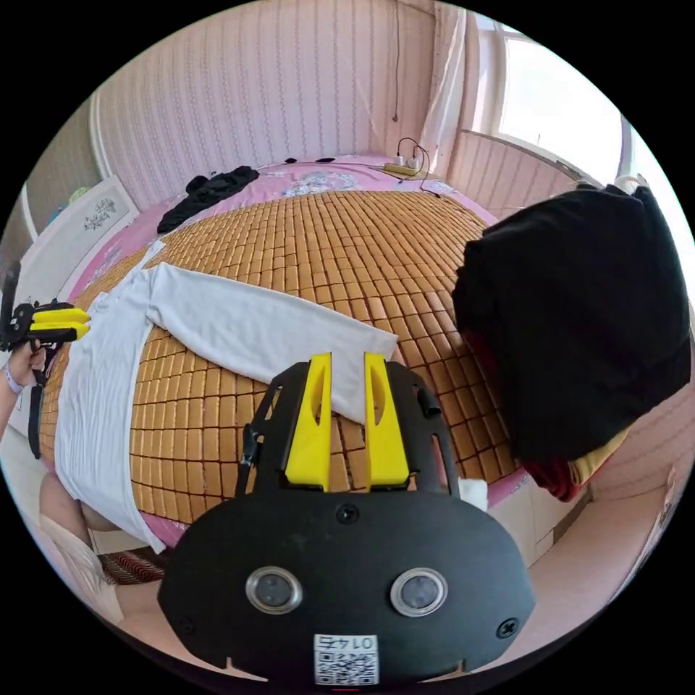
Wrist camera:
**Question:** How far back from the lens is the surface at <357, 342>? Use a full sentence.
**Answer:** In camera coordinates, the surface at <357, 342> has a depth of 303 millimeters.

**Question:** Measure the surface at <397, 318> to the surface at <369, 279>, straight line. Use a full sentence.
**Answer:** The distance from the surface at <397, 318> to the surface at <369, 279> is 109 millimeters.

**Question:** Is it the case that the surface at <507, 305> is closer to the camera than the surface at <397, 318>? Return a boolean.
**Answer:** True

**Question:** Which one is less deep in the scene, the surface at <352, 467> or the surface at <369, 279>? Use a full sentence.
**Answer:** Comparing how far the surface at <352, 467> and the surface at <369, 279> are from the camera, the nearer is the surface at <352, 467>.

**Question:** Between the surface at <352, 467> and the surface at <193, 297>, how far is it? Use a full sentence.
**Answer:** The straight-line distance between the surface at <193, 297> and the surface at <352, 467> is 446 millimeters.

